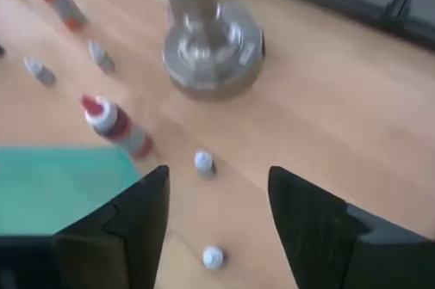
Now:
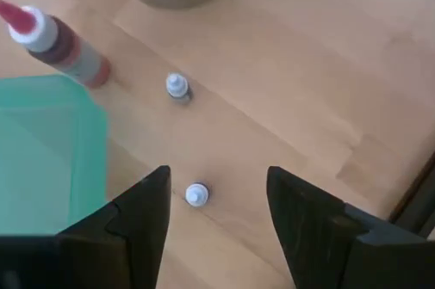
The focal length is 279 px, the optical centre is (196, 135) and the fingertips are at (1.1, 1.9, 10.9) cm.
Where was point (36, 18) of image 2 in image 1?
[104, 105]
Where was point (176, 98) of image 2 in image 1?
[202, 172]
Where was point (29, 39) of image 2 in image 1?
[97, 121]
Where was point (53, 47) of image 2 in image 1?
[113, 127]
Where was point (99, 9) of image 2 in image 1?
[149, 96]
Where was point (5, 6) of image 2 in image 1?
[86, 97]
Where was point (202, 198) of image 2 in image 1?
[217, 261]
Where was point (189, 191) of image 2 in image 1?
[206, 253]
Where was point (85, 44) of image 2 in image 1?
[135, 125]
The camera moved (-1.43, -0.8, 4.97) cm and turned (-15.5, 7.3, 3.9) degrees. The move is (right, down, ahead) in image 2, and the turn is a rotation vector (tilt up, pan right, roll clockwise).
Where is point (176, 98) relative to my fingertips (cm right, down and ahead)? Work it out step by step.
Match in image 1: (202, 172)
Lens distortion: small
Without the rotation = (202, 172) rotated by (15.5, -7.3, -3.9) degrees = (166, 97)
Parallax in x = 166 - 176 = -10 px
Pixels from centre = 166 - 196 = -30 px
Depth = (focal length · move right - pixels from centre · move ahead) / parallax = (279 · (-1.43) - (-30) · 4.97) / (-10) = (-398.97 - (-149.1)) / (-10) = -249.87 / (-10) = 25.0 cm
Right of the camera = (x - centre x) · depth / focal length = (176 - 196) · 25.0 / 279 = -1.8 cm
Down from the camera = (y - centre y) · depth / focal length = (98 - 135) · 25.0 / 279 = -3.3 cm
Offset = (right, down, depth) - fingertips = (-1.8, -3.3, 25.0) - (1.1, 1.9, 10.9) = (-2.9, -5.2, 14.1) cm
Would closing now pinch that exact spot? no
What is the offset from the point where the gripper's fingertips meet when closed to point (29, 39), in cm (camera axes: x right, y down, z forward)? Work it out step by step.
Match in image 1: (97, 121)
Lens distortion: small, but the point shifts too little to triangulate reliably
Estimated depth ≈ 18.6 cm
Right of the camera = (x - centre x) · depth / focal length = (29 - 196) · 18.6 / 279 = -11.1 cm
Down from the camera = (y - centre y) · depth / focal length = (39 - 135) · 18.6 / 279 = -6.4 cm
Offset = (right, down, depth) - fingertips = (-11.1, -6.4, 18.6) - (1.1, 1.9, 10.9) = (-12.2, -8.3, 7.7) cm
Would closing now pinch that exact spot? no
